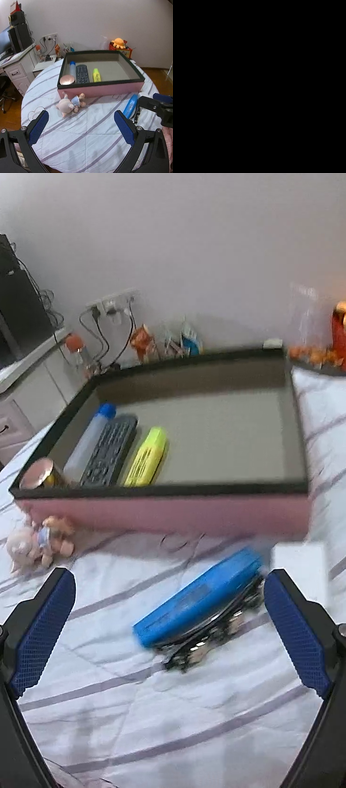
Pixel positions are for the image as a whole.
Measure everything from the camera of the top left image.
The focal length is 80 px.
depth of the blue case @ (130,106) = 20.3 centimeters
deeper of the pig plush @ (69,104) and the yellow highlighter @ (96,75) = the yellow highlighter
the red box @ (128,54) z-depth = 106.0 centimeters
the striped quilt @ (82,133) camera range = 17.1 centimeters
